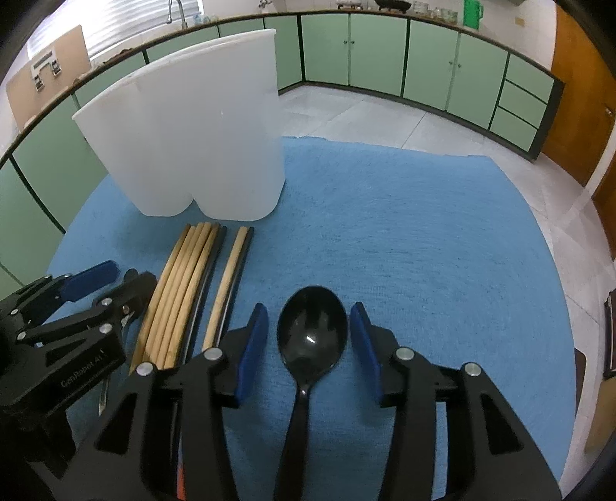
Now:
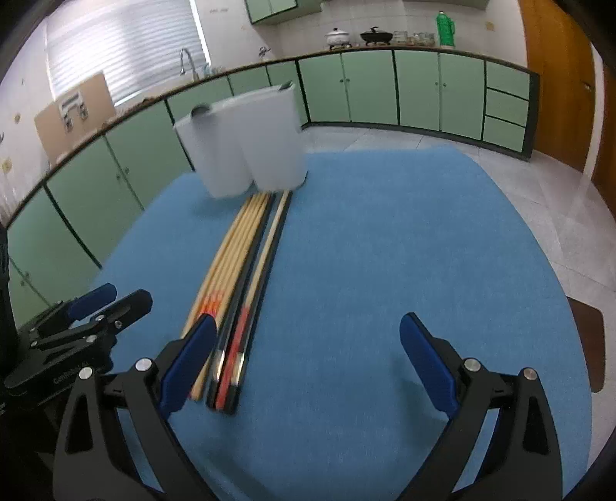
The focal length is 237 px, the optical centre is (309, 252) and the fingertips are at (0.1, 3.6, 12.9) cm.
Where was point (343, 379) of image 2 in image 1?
out of view
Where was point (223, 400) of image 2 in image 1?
out of view
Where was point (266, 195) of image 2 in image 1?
[211, 229]
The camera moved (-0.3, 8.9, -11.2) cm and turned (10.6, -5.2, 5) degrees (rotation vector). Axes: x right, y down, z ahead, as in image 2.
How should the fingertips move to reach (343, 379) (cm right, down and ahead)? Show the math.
Match in image 1: out of view, so can't triangulate
Depth by eye ≈ 12.4 cm
Right of the camera ≈ 2.1 cm
Down from the camera ≈ 7.5 cm
Offset = (right, down, depth) − fingertips = (2.1, 7.5, 12.4) − (0.1, 3.6, 12.9) = (2.0, 3.9, -0.5) cm
Would the fingertips close on that exact spot? no
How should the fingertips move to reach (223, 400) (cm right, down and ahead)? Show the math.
Match in image 1: out of view, so can't triangulate
Depth by eye ≈ 12.0 cm
Right of the camera ≈ -5.4 cm
Down from the camera ≈ 9.3 cm
Offset = (right, down, depth) − fingertips = (-5.4, 9.3, 12.0) − (0.1, 3.6, 12.9) = (-5.5, 5.7, -0.9) cm
Would the fingertips close on that exact spot? no
